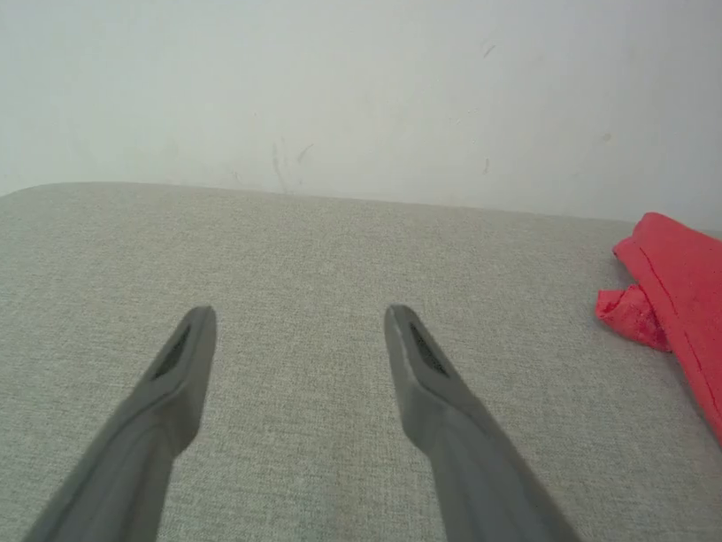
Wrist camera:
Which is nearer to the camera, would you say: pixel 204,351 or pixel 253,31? pixel 204,351
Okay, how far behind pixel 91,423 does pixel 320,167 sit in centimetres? about 37.7 centimetres
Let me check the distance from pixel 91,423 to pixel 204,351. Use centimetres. about 14.4 centimetres
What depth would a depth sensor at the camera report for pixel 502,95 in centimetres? about 50.1 centimetres
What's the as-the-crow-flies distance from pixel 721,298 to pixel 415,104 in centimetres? about 36.2 centimetres
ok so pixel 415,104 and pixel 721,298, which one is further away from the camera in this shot pixel 415,104
